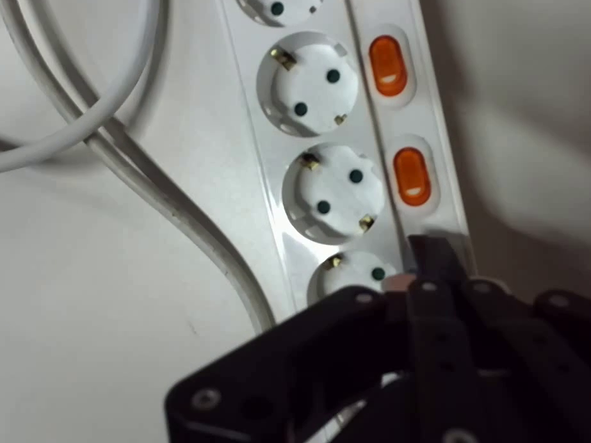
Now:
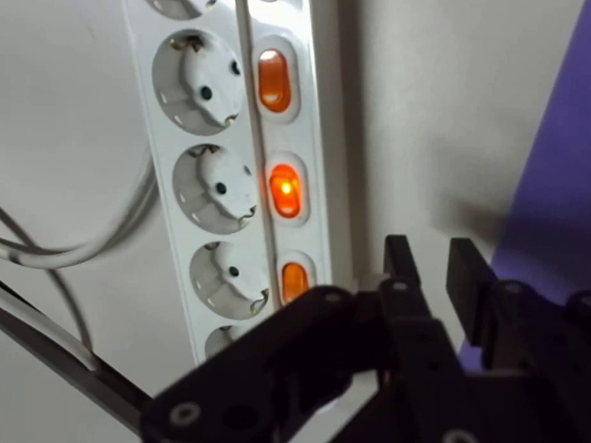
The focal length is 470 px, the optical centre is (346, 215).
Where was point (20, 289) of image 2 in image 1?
out of view
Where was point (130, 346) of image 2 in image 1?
out of view
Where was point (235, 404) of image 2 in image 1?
on the gripper
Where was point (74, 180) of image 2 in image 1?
out of view
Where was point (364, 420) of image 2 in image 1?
on the gripper
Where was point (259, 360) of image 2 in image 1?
on the gripper
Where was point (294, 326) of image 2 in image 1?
on the gripper
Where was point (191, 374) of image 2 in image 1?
on the gripper
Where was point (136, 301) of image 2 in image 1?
out of view
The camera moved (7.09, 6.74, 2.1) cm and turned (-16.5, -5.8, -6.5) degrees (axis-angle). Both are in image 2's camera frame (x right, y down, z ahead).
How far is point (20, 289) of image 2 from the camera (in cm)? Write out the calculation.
Match in image 1: out of view, so can't triangulate
Depth by eye ≈ 31.8 cm
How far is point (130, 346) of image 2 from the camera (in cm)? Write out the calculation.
Match in image 1: out of view, so can't triangulate
Depth by eye ≈ 30.7 cm
